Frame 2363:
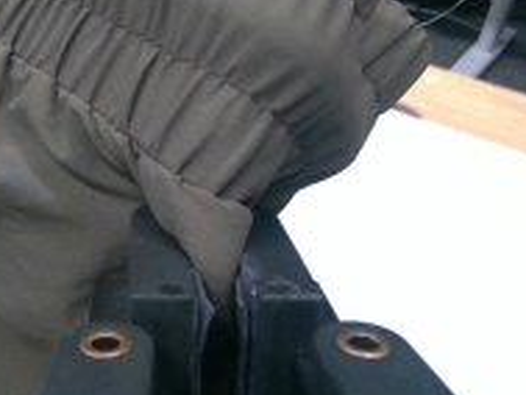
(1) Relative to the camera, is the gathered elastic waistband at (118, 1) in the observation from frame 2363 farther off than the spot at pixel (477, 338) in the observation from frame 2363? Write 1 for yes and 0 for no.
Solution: 0
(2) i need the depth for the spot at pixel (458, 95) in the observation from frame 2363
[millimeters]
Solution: 476
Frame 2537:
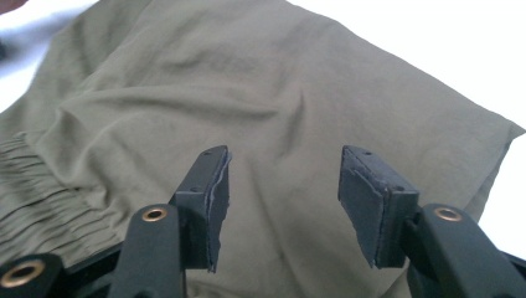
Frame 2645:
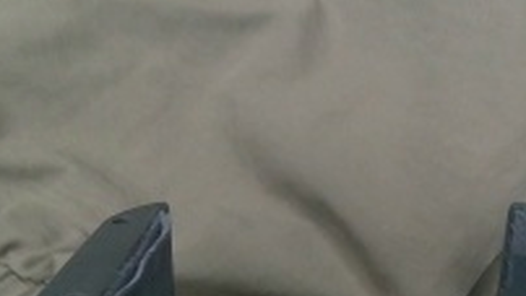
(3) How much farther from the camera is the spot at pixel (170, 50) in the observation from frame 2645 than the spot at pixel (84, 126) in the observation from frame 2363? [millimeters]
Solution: 127
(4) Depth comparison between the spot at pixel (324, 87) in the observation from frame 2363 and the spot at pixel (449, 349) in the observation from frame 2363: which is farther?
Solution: spot at pixel (449, 349) in the observation from frame 2363
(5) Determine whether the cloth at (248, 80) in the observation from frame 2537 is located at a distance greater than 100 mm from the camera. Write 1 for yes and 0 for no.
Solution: 1
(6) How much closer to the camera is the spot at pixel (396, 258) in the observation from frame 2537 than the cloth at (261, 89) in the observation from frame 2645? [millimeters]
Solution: 136
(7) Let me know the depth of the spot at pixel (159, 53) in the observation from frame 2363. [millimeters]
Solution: 93
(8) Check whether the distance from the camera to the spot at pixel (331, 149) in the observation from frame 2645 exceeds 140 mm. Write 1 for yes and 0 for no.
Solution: 1
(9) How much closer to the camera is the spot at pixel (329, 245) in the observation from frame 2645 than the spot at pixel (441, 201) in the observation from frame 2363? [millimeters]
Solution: 193
